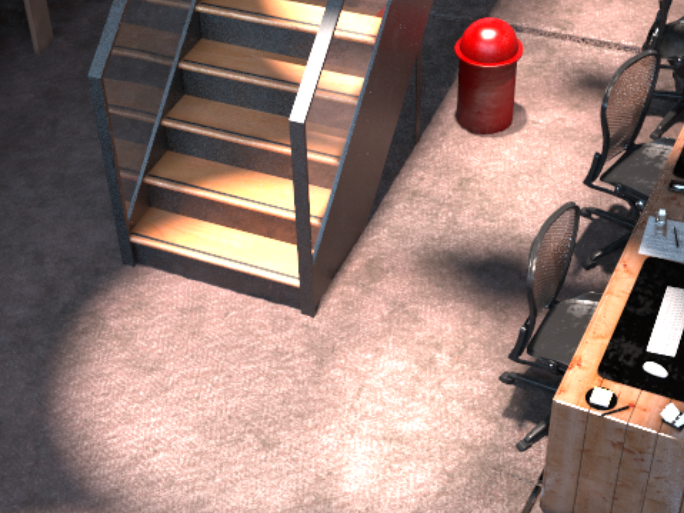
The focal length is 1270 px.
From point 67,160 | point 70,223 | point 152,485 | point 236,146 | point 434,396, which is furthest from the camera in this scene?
point 67,160

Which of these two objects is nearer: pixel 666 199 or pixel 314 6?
pixel 666 199

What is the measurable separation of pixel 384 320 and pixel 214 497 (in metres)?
1.45

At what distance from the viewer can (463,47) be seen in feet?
25.6

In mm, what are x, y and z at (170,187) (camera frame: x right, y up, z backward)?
(-963, 385, -7065)

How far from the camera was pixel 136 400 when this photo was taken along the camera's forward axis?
6.42m

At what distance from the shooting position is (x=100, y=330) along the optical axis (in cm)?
682

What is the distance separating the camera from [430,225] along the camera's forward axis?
7.43m

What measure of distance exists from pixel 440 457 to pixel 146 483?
1417 mm

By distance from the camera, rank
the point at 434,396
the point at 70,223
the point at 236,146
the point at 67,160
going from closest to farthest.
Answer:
1. the point at 434,396
2. the point at 236,146
3. the point at 70,223
4. the point at 67,160

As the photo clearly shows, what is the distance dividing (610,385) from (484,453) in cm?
90

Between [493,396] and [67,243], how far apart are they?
105 inches

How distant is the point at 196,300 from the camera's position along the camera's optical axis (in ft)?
22.9

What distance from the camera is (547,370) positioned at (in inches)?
233

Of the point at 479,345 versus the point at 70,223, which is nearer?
the point at 479,345

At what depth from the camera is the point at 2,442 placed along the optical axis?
245 inches

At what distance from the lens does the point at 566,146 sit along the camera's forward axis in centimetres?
795

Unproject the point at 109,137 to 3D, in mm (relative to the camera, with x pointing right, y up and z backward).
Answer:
(-1227, 625, -6612)

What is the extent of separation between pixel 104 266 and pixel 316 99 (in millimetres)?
1796

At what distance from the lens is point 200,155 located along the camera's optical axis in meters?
7.22

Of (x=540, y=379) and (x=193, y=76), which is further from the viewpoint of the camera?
(x=193, y=76)

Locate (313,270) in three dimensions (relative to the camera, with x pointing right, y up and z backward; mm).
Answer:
(-154, -76, -6744)

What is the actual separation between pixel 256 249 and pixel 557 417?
2184mm
